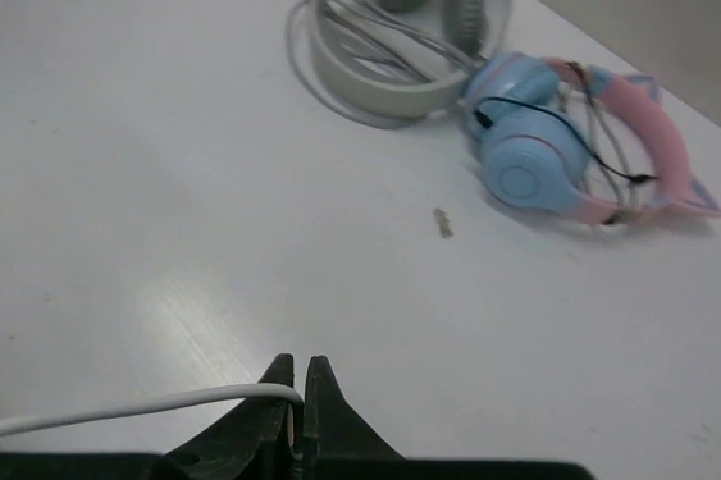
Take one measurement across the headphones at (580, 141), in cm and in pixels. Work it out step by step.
True size ≈ 20.5 cm
Edges: (468, 120), (688, 163)
Apparent size = √((688 - 468)² + (163 - 120)²) = 224 px
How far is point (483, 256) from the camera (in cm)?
43.3
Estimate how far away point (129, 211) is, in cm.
43.6
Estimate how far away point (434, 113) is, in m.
0.496
